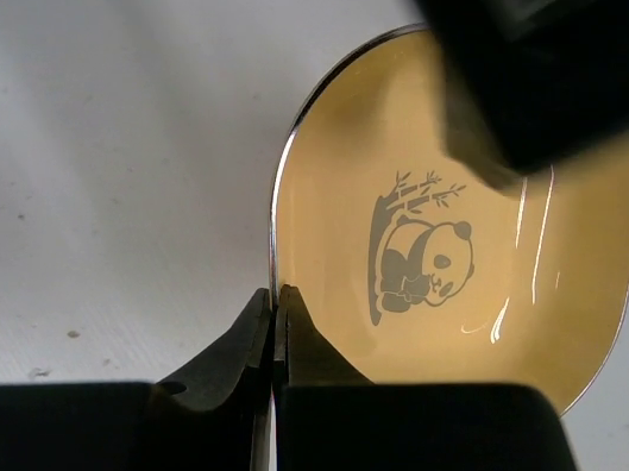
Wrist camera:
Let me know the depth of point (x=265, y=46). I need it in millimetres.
288mm.
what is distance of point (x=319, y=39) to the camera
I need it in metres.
0.300m.
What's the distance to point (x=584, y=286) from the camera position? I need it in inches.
7.6in.
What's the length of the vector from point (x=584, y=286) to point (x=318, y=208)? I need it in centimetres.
11.8cm.
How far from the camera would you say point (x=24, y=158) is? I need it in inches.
9.7in.
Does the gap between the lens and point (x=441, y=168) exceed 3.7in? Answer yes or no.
Yes.
